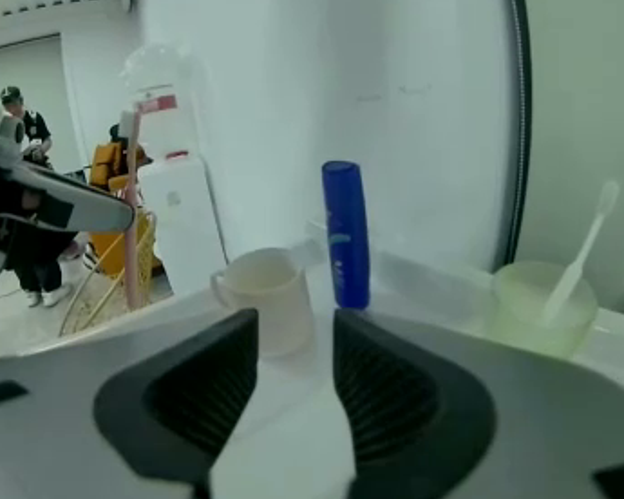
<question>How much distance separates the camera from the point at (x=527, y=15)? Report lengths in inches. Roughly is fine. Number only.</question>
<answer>8</answer>
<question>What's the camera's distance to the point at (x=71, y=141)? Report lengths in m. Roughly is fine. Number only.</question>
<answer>2.67</answer>
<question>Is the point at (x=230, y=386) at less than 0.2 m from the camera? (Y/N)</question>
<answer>Y</answer>
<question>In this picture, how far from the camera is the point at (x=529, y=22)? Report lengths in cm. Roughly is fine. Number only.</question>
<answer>21</answer>
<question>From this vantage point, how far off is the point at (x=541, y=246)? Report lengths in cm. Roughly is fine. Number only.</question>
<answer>34</answer>
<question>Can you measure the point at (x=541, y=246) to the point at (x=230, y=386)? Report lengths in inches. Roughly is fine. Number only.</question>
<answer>17</answer>
